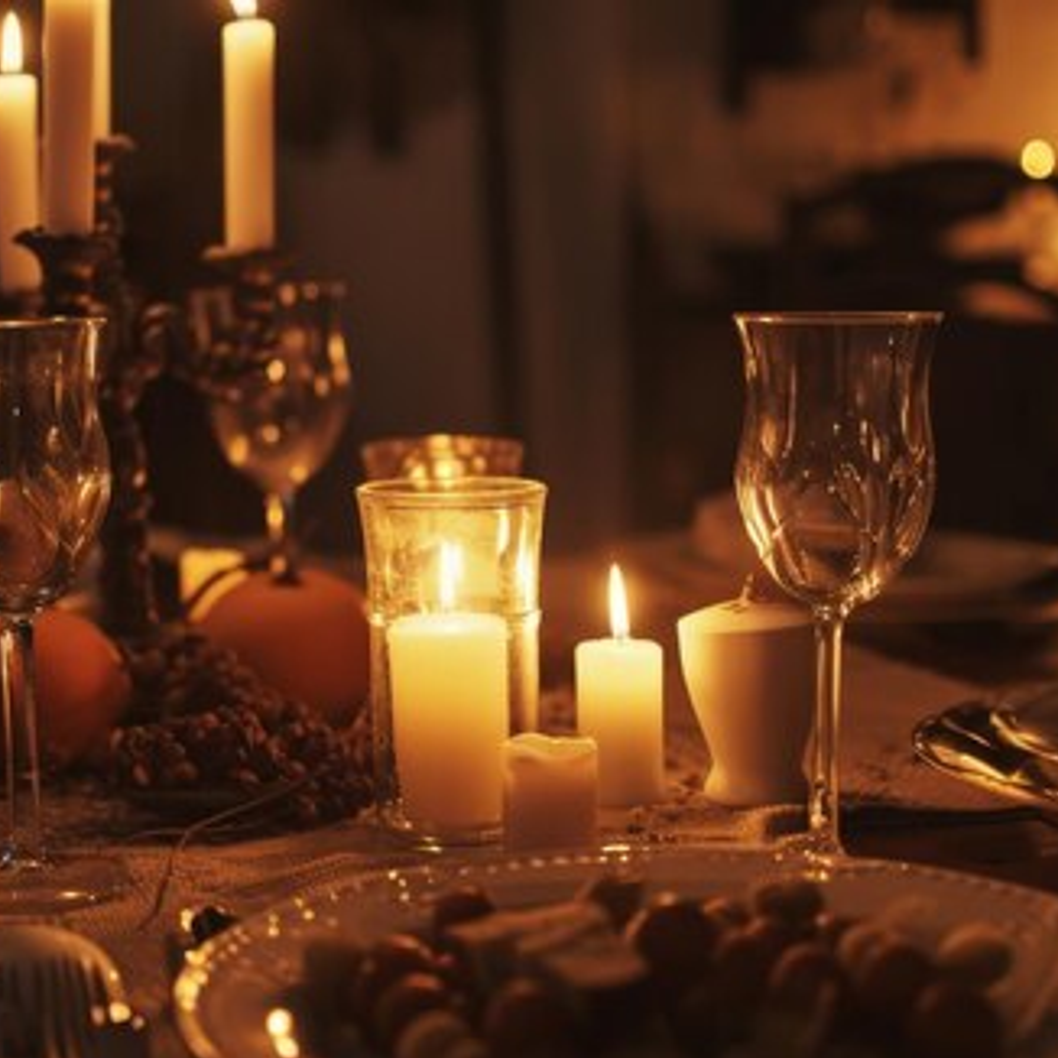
**Do you think the glass candle holder at [449, 647] or the dinner plate at [936, 569] is closer to the camera?**
glass candle holder

**Do you think the bronze candelabra at [147, 358] or the crystal wine glass at [11, 540] is closer to the camera?**
crystal wine glass

**Do you think pixel [296, 309] or pixel [751, 787] is closer to the camera?**
pixel [751, 787]

**distance camera pixel [485, 602]
I need it in feet. Round it. Leave out the unit.**
5

**How far does pixel [342, 624] lie from the point of view of this shot? I need it in feet. Round it. Leave out the unit.**
5

**Straight-line distance, the glass candle holder at [449, 647] to the dinner plate at [936, 569]? I need it in feet. Round it. Leave out the unit.**
2

